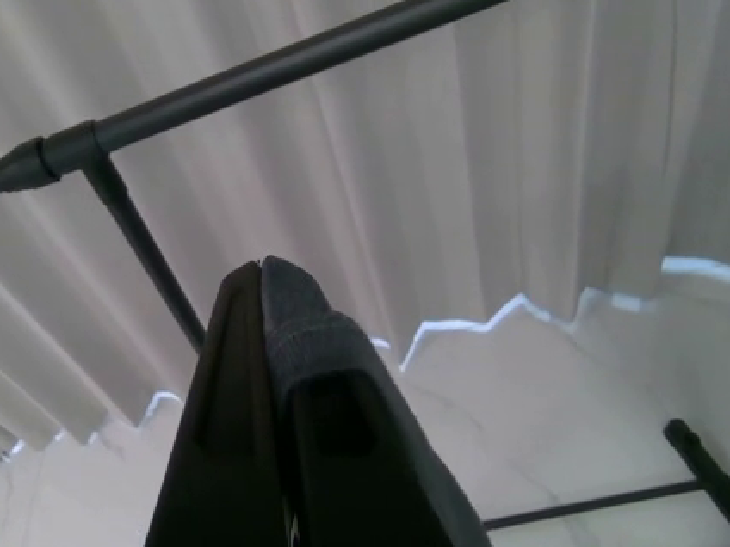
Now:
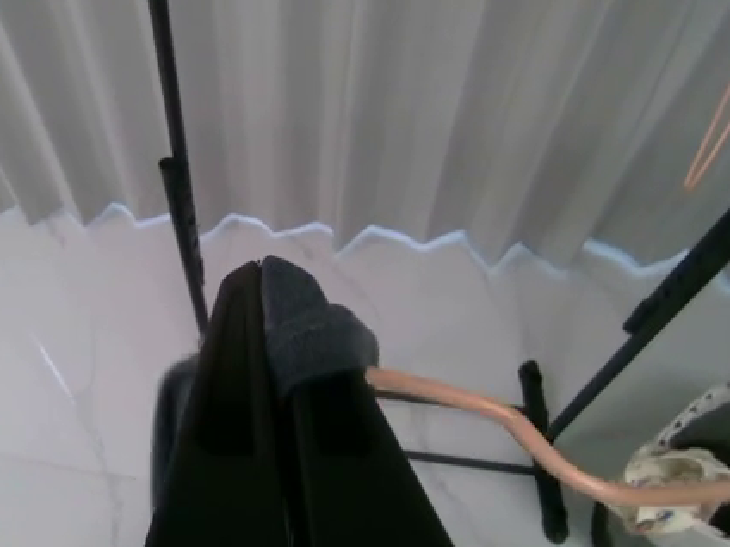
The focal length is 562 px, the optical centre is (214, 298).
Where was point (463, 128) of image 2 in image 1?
[484, 207]
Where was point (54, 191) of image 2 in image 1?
[94, 402]
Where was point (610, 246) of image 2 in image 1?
[689, 259]
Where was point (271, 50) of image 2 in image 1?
[263, 210]
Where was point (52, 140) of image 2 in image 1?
[78, 361]
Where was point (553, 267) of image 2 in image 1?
[637, 299]
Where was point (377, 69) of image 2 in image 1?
[375, 188]
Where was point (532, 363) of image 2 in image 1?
[678, 423]
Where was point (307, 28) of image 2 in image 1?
[291, 179]
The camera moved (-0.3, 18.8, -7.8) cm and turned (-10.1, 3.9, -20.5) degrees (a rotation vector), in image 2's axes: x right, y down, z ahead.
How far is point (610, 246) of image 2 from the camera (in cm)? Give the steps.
In image 1: (689, 259)
Lens distortion: small
Without the rotation = (689, 259) rotated by (10.1, -3.9, 20.5) degrees = (630, 320)
Shift in y = 320 - 246 = 74 px
Pixels from centre = 320 - 298 = 22 px
Depth = (focal length * move down - pixels from centre * move ahead) / shift = (562 * 18.8 - 22 * (-7.8)) / 74 = (10565.6 - (-171.6)) / 74 = 10737.2 / 74 = 145.1 cm
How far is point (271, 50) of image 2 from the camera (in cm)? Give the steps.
In image 1: (263, 210)
Lens distortion: small
Without the rotation = (263, 210) rotated by (10.1, -3.9, 20.5) degrees = (273, 125)
Shift in y = 125 - 50 = 75 px
Pixels from centre = 125 - 298 = -173 px
Depth = (focal length * move down - pixels from centre * move ahead) / shift = (562 * 18.8 - (-173) * (-7.8)) / 75 = (10565.6 - 1349.4) / 75 = 9216.2 / 75 = 122.9 cm
